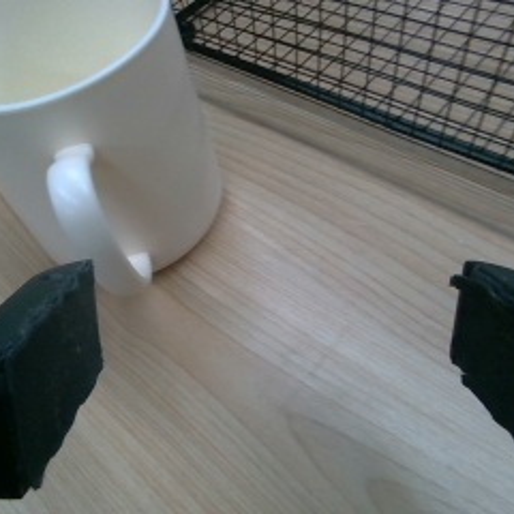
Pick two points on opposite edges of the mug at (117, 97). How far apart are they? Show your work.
Physical span ≈ 7.4 cm
Edges: (0, 190), (183, 47)
Apparent span = √((183 − 0)² + (190 − 47)²) = 232 px
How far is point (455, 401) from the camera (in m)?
0.146
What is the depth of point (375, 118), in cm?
21.9
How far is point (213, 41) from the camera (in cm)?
28.4
